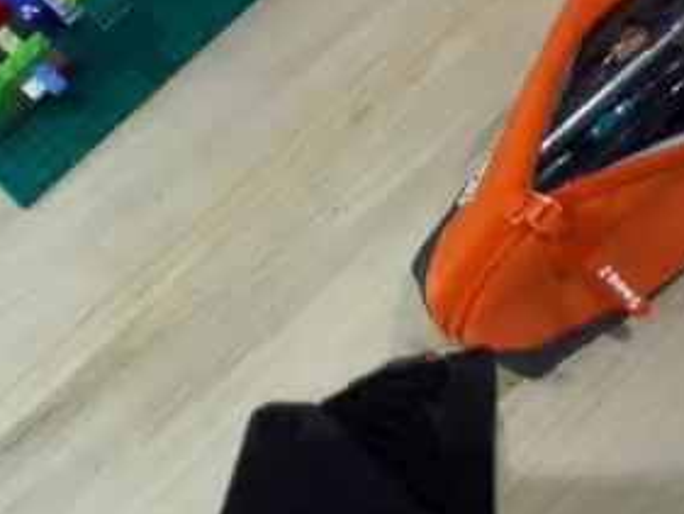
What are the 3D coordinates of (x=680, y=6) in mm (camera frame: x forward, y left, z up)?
(381, -150, 112)

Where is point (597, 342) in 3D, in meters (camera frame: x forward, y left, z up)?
(0.372, -0.111, -0.037)

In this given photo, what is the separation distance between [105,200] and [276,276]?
0.090 metres

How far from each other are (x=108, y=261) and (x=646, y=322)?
0.245m

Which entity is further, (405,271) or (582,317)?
(405,271)

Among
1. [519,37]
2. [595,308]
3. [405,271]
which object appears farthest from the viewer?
[519,37]

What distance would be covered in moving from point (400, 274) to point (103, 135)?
158mm

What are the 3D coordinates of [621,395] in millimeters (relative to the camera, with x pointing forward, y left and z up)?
(363, -119, -59)

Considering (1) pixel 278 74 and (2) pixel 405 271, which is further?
(1) pixel 278 74

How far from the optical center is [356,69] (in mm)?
437

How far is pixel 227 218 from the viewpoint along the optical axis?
0.425 metres

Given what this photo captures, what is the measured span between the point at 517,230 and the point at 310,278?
0.426 ft

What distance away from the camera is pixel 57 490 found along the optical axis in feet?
1.311

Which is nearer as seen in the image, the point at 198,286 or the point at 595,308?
the point at 595,308

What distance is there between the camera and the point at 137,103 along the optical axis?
1.479ft

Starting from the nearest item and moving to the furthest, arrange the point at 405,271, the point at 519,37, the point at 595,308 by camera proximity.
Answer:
the point at 595,308 < the point at 405,271 < the point at 519,37

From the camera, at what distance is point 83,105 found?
0.454 metres

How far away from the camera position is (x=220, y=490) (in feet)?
1.264

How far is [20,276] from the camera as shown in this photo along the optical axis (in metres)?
0.435

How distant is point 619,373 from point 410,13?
0.668ft

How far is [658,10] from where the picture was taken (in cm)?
38.1

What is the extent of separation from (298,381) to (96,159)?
14.8 centimetres

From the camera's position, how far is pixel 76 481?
399 mm
